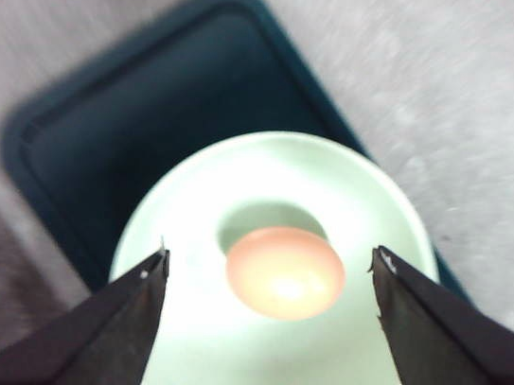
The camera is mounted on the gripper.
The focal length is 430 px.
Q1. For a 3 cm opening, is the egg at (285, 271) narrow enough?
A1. No.

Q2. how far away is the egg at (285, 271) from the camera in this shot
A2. Around 21.6 cm.

